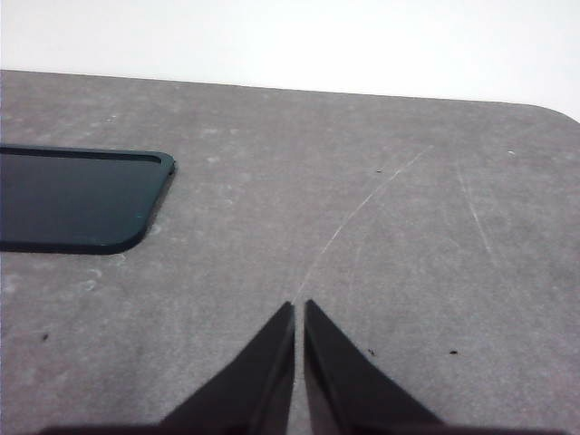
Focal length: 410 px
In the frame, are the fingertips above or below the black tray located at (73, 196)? below
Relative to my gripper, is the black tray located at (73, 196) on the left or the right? left
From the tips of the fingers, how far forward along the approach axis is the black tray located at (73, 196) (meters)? 0.242 m
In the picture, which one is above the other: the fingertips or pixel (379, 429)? the fingertips
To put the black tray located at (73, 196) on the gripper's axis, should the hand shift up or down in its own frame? down
